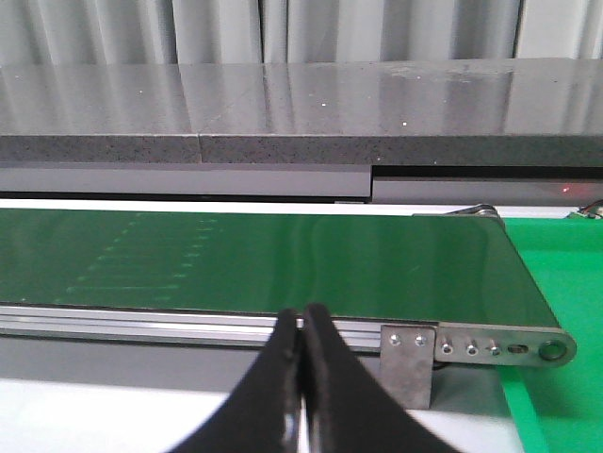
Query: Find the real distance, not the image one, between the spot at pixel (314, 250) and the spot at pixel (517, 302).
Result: 151 millimetres
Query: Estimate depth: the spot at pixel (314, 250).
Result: 371 millimetres
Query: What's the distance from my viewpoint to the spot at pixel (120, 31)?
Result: 1080 millimetres
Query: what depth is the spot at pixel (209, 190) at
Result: 626 millimetres
